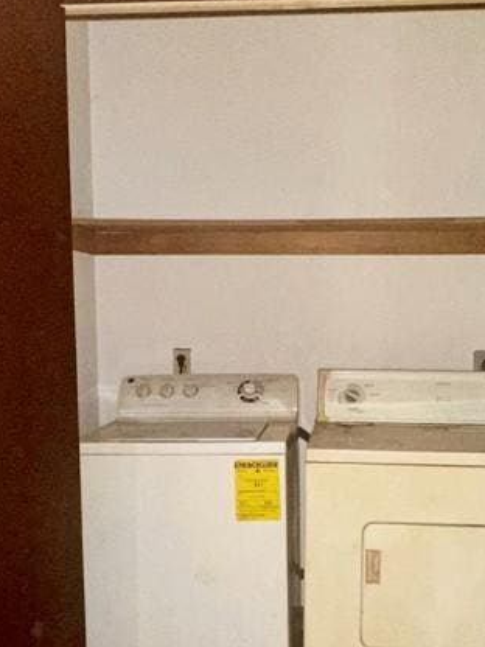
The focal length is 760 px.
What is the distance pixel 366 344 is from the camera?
295 centimetres

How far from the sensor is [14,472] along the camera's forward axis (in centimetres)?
190

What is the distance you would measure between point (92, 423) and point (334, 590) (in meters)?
1.20

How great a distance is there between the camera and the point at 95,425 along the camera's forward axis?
3.02m

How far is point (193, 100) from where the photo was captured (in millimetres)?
2992

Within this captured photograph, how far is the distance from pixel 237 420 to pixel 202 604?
2.26ft

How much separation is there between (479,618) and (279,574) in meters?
0.62

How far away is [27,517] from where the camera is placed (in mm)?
1929

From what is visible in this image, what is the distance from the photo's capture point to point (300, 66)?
9.65ft

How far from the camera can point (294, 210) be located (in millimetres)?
2965

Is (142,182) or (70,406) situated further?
(142,182)

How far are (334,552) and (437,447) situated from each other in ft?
1.46

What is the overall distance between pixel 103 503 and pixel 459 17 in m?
2.11

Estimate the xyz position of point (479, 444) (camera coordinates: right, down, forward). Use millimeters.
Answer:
(724, 367, 2272)

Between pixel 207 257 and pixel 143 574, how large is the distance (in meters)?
1.24

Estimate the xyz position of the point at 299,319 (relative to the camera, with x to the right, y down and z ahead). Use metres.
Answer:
(0.22, -0.01, 2.98)

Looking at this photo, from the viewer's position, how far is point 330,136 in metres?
2.93

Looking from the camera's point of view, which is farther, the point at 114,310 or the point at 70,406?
the point at 114,310

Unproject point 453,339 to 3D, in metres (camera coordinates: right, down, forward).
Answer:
(0.81, 0.06, 2.90)

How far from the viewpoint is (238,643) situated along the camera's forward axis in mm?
2317

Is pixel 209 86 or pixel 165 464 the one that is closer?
pixel 165 464
